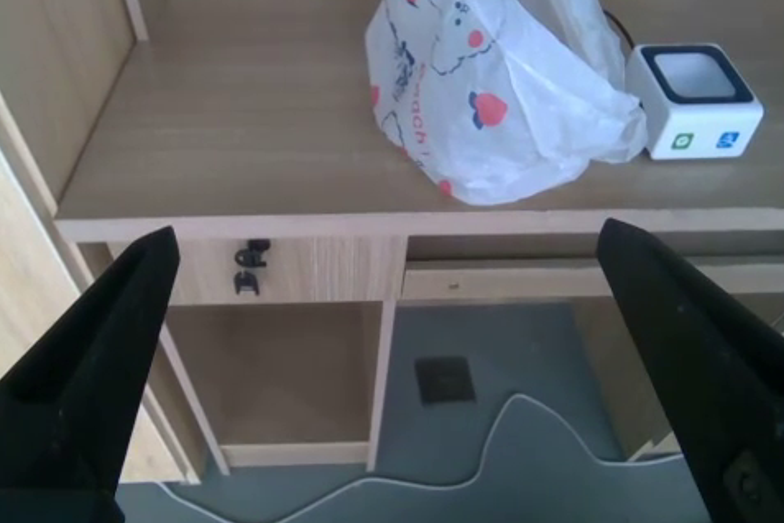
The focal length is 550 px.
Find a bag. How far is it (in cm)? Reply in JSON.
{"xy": [505, 107], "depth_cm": 38.3}
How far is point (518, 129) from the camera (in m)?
0.391
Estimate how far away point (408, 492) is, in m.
0.932
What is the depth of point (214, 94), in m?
0.572
